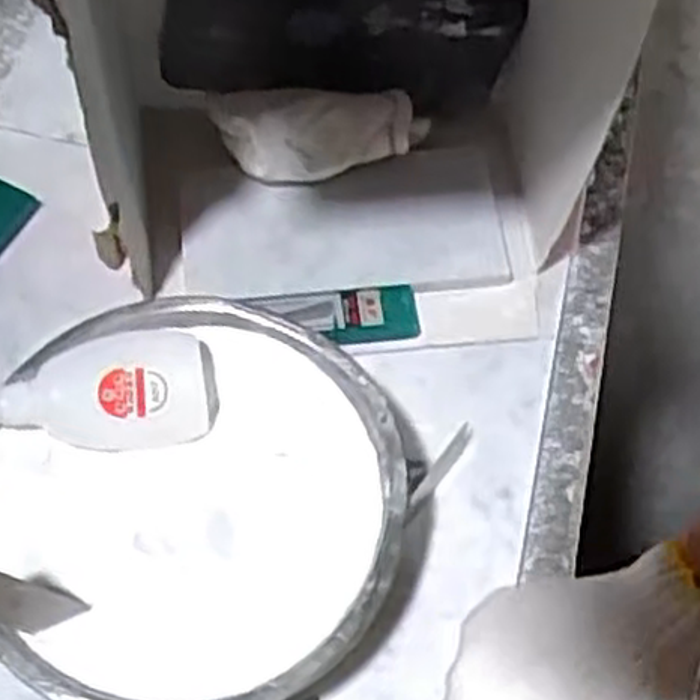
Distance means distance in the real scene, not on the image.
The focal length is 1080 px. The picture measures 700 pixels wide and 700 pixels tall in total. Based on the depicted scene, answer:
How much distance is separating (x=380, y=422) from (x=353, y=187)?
0.143 metres

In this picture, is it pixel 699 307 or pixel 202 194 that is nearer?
pixel 202 194

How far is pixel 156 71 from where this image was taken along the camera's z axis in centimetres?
51.0

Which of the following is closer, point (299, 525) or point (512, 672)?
point (512, 672)

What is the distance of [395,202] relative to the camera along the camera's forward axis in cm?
51.9

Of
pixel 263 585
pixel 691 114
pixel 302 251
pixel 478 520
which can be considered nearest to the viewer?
pixel 263 585

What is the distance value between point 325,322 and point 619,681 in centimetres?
21.6

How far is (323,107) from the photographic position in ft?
1.640

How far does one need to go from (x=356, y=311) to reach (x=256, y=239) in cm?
6.2

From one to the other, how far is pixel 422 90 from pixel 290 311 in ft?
0.429

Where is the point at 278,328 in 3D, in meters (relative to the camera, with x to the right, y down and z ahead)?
(-0.029, -0.009, 0.443)

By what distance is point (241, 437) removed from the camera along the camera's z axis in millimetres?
430

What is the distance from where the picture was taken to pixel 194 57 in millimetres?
494

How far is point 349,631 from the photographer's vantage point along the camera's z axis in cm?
38.2

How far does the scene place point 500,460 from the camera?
0.469m

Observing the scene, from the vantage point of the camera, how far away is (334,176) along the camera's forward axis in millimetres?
510

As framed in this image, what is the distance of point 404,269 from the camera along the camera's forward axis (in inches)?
19.84

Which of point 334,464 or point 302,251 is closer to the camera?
point 334,464

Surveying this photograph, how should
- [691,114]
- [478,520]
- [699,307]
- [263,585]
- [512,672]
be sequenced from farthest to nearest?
[691,114] > [699,307] > [478,520] > [263,585] > [512,672]

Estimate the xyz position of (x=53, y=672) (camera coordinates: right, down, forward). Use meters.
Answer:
(-0.103, 0.112, 0.375)

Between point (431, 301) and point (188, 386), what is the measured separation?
0.133m

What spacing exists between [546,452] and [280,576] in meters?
0.144

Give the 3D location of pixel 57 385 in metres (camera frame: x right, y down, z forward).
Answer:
(-0.112, 0.014, 0.414)
